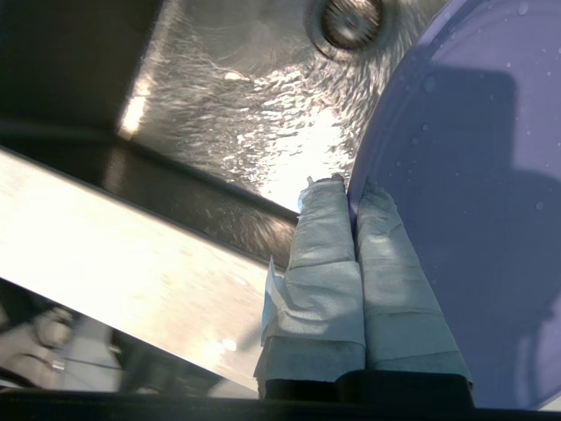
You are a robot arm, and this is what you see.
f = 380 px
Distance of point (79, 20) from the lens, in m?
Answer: ~0.404 m.
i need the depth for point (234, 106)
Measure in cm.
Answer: ~51.4 cm.
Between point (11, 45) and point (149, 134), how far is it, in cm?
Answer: ~19.3 cm.
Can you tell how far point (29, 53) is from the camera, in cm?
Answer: ~36.8 cm.
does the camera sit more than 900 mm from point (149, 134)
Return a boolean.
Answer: False
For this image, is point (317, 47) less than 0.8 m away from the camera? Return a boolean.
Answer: True
